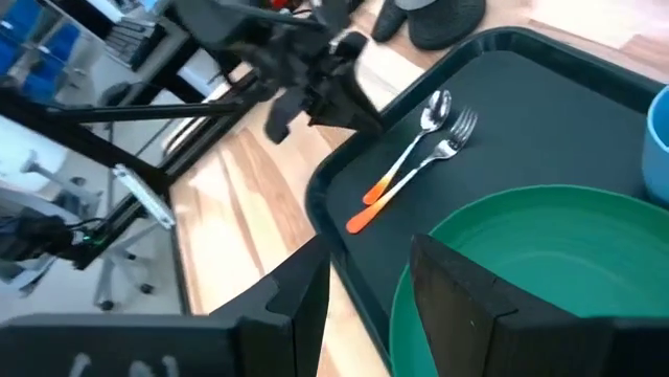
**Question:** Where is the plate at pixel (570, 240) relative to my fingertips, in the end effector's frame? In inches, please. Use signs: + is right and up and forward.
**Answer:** [+7.8, -3.6, +6.8]

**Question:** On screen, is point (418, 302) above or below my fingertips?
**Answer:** below

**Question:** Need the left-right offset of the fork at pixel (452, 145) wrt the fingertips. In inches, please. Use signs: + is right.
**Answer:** +5.2

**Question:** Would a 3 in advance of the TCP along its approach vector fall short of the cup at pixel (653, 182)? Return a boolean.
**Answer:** true

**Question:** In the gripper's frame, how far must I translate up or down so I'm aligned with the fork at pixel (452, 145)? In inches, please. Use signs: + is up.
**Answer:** -1.6

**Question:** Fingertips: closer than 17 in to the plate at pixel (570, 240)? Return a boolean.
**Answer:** true

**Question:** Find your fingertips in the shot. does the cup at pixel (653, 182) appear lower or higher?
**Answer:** higher

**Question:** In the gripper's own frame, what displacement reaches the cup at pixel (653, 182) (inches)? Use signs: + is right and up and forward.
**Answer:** [+9.3, -1.2, +6.0]

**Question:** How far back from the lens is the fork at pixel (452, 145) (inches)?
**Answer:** 16.8

